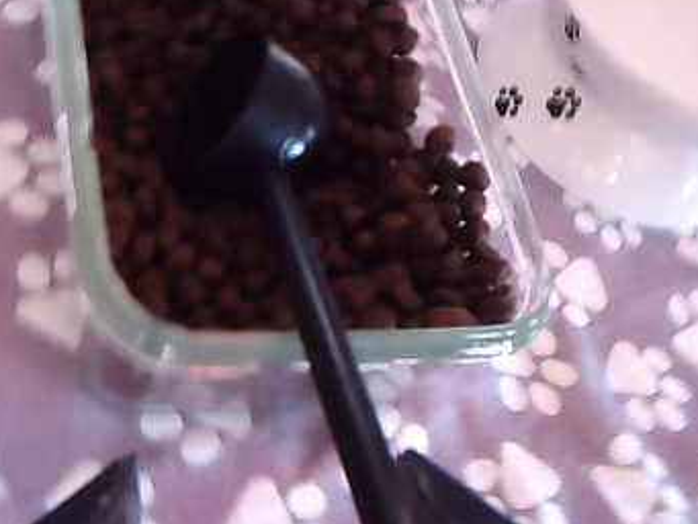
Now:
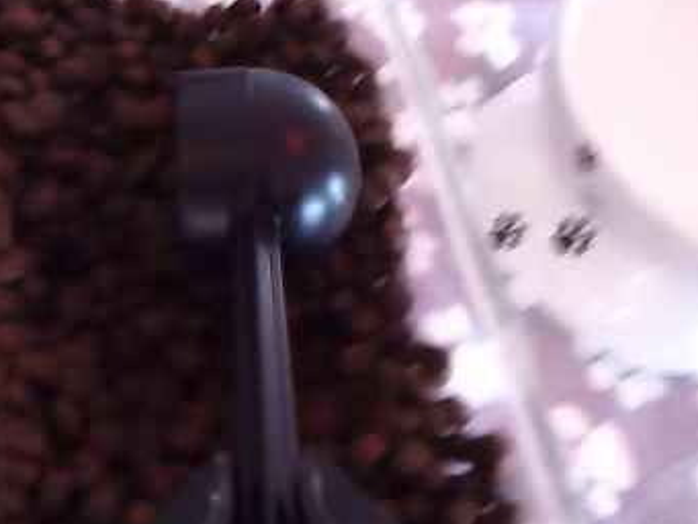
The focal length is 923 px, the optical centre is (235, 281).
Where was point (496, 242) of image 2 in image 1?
[499, 112]
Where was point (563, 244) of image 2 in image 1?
[556, 111]
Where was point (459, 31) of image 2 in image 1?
out of view
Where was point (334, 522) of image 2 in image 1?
on the gripper
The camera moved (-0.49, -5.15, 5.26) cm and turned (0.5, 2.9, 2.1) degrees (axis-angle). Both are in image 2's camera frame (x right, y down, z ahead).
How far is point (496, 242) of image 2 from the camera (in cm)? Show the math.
Same point in image 1: (499, 112)
Lens distortion: small
Corrected for the turn = (499, 112) rotated by (-0.5, -2.9, -2.1) degrees = (443, 114)
Parallax in y = 114 - 242 = -128 px
Pixels from centre = 114 - 281 = -167 px
Depth = (focal length * move down - pixels from centre * move ahead) / parallax = (923 * (-5.15) - (-167) * 5.26) / (-128) = (-4753.45 - (-878.42)) / (-128) = -3875.03 / (-128) = 30.3 cm
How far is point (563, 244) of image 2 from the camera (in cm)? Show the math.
Same point in image 1: (556, 111)
Lens distortion: small
Corrected for the turn = (556, 111) rotated by (-0.5, -2.9, -2.1) degrees = (498, 111)
Parallax in y = 111 - 244 = -133 px
Pixels from centre = 111 - 281 = -170 px
Depth = (focal length * move down - pixels from centre * move ahead) / parallax = (923 * (-5.15) - (-170) * 5.26) / (-133) = (-4753.45 - (-894.2)) / (-133) = -3859.25 / (-133) = 29.0 cm
